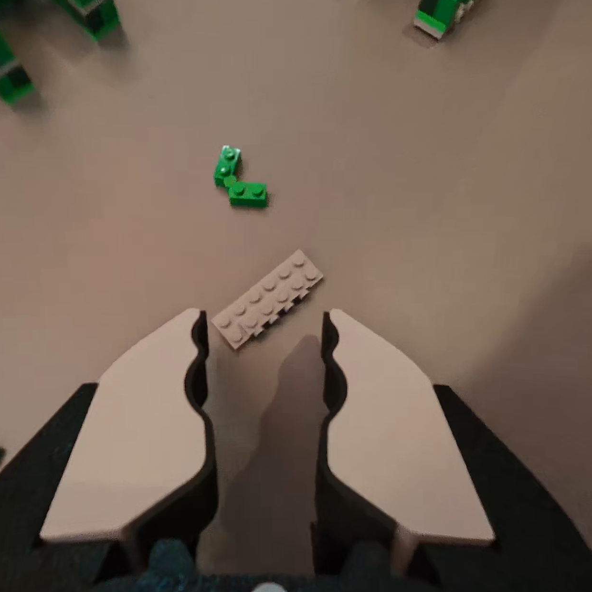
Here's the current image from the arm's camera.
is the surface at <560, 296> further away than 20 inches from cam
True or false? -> false
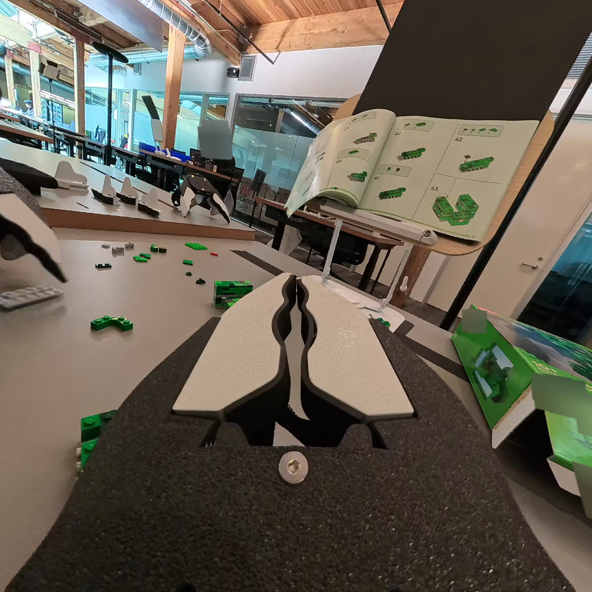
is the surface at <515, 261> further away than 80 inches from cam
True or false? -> true
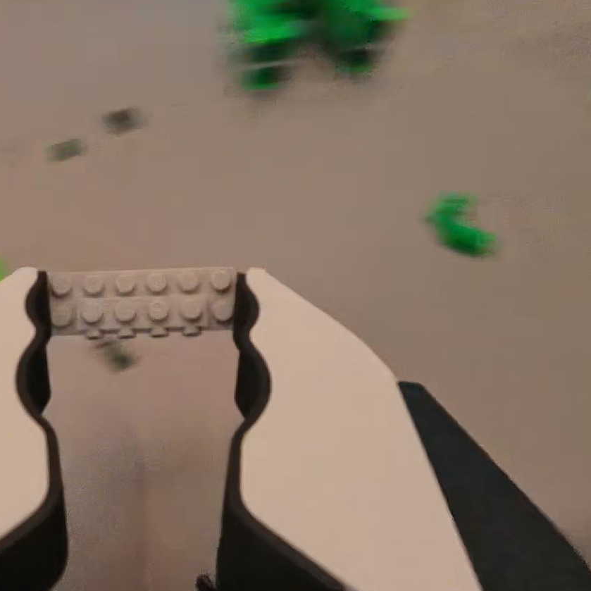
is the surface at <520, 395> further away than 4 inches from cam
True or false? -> true
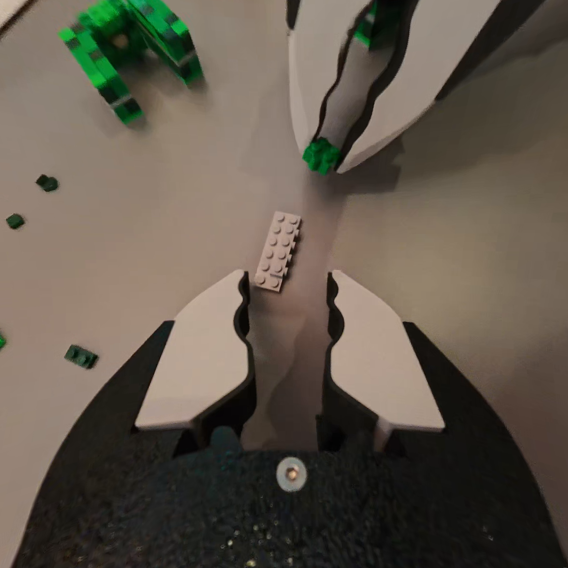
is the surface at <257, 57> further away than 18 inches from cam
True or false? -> false
